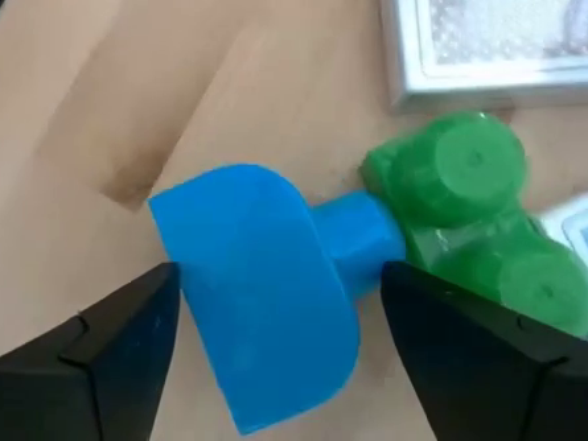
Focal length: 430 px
[request] Does the blue toy at <268, 283> have a width larger than 1.5 inches? Answer yes or no.
[reply] yes
[request] Depth of the green block at <476, 217> from the viewer? A rough figure will do. Write numbers in words.
[reply] four inches
